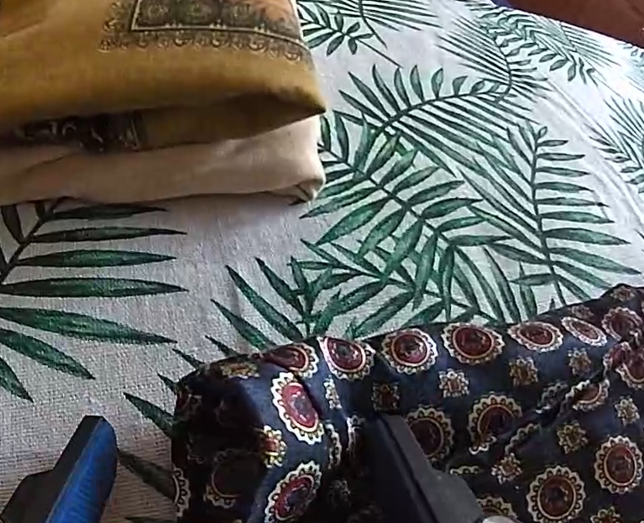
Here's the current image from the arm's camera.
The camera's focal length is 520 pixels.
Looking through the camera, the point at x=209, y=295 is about 14.4cm away.
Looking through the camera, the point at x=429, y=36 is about 29.3cm away.
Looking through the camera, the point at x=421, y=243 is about 17.5cm away.
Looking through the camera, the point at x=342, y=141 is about 20.3cm away.
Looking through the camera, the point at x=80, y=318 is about 13.0cm away.
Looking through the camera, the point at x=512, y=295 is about 17.0cm away.
